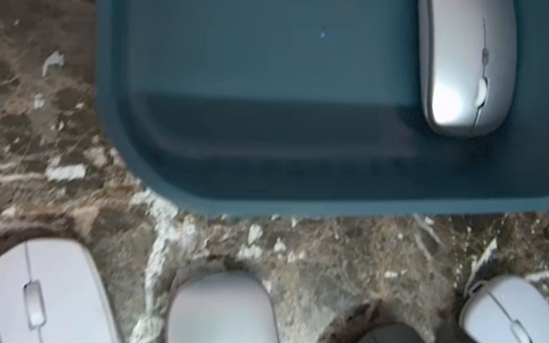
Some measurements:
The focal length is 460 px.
how far away is the spot at pixel 98,333 from the spot at pixel 435,202
Report lengths in cm. Answer: 15.3
Could you estimate how far the spot at pixel 391,251 is from the camera (cm)? Answer: 28.3
How much distance separates the camera from the spot at pixel 207,124 (cm)? Answer: 23.3
For my depth test, please say which of the spot at pixel 98,333 and the spot at pixel 455,63 is the farther object. Answer: spot at pixel 455,63
What's the range from the camera to the spot at pixel 435,202 (cm)? Answer: 21.0
